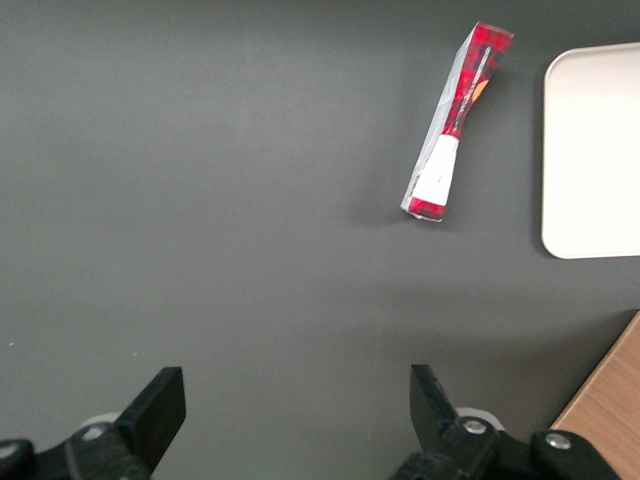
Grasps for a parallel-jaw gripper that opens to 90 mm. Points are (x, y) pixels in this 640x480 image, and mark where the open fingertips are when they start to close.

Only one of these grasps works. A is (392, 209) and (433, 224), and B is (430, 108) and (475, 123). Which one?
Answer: B

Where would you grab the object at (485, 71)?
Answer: [[431, 122], [467, 134]]

